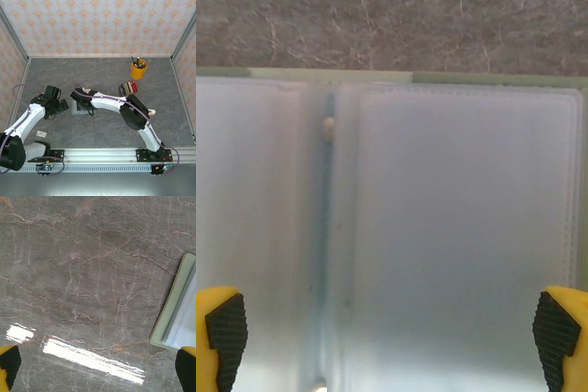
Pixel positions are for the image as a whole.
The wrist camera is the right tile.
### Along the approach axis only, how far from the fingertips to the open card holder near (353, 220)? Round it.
2 cm

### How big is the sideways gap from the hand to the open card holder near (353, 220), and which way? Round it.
Left 1 cm

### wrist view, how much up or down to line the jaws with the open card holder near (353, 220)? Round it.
Up 1 cm

